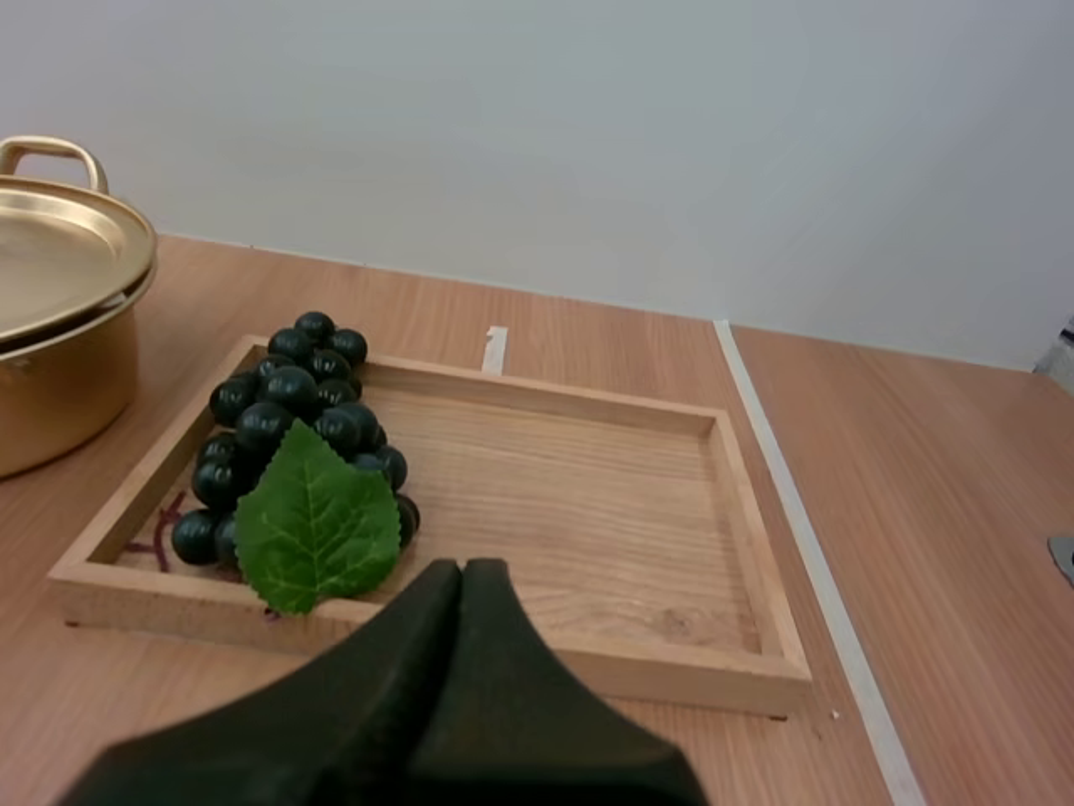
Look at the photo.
Query: How wide is the green leaf where the fingers would close on it? No need to be exact. Tell me briefly.
Result: I'd put it at 2 inches.
Query: What distance is the green leaf from the camera at? No need to be exact. Tell me briefly.
Result: It's 9 inches away.
